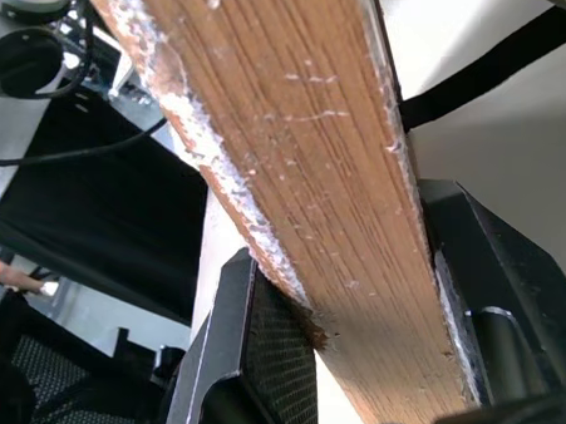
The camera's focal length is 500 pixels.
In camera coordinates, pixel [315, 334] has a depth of 8 centimeters.
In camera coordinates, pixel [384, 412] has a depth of 10 centimeters.
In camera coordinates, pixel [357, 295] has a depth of 7 centimeters.
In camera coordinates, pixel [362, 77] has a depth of 6 centimeters.
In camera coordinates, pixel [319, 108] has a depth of 6 centimeters.
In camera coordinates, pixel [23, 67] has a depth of 36 centimeters.
